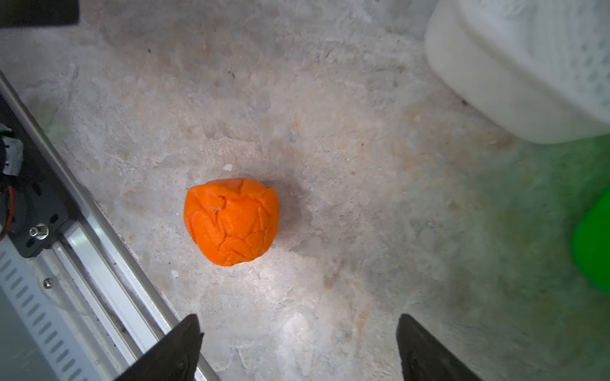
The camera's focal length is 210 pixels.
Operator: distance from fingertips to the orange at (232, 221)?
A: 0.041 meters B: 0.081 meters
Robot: B
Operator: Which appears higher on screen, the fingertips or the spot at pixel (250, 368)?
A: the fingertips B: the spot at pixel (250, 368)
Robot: A
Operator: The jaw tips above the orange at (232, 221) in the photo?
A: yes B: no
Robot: B
